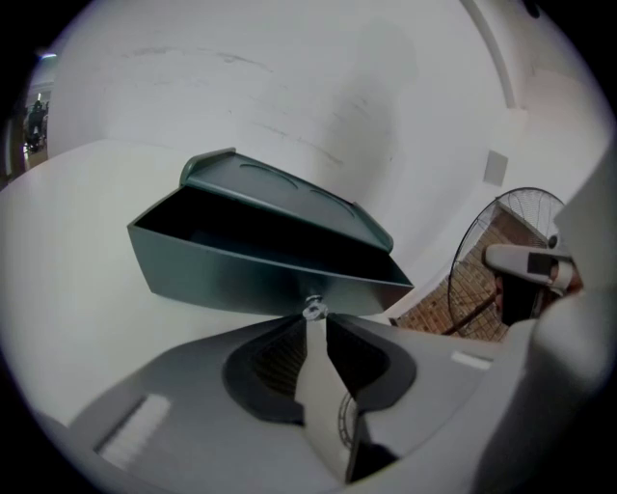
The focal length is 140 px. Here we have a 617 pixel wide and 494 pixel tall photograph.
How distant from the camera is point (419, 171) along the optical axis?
0.498 metres

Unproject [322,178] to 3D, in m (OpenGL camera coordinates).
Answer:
(0.041, 0.224, -0.452)

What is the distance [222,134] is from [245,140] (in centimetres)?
6.8

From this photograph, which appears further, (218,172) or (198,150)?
(198,150)

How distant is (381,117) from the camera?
348mm

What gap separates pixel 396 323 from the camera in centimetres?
112.2

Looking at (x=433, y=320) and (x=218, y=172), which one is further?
(x=433, y=320)

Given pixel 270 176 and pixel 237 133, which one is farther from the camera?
pixel 237 133

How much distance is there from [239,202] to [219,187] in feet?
0.067

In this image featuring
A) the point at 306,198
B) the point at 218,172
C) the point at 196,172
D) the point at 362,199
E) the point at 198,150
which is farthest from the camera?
the point at 362,199

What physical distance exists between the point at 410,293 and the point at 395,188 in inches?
37.01

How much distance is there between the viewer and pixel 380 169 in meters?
0.468

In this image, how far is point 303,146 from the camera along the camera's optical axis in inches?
14.83

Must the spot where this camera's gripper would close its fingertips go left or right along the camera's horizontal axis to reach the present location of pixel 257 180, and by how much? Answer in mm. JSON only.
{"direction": "left", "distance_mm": 67}

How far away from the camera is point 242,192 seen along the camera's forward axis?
11.3 centimetres

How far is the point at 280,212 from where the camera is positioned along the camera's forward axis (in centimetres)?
12.5

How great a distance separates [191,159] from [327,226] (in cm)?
13.6

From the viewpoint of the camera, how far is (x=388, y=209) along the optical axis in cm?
59.5

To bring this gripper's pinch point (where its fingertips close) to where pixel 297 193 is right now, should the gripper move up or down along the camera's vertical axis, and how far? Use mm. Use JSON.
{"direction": "up", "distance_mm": 121}

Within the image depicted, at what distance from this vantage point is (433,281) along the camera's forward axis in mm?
968

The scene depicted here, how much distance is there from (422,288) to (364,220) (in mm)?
1203

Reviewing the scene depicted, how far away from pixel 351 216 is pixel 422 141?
1.843 feet

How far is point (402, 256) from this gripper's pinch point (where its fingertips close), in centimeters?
95.9

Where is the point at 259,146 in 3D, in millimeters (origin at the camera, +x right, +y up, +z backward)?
(-141, 281, -350)

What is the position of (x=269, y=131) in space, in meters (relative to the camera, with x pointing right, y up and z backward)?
(-0.112, 0.314, -0.332)

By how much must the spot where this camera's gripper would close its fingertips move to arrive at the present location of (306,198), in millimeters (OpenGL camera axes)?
(-13, 115, -73)

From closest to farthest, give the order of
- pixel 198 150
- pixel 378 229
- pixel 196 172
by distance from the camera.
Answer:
pixel 196 172 < pixel 378 229 < pixel 198 150
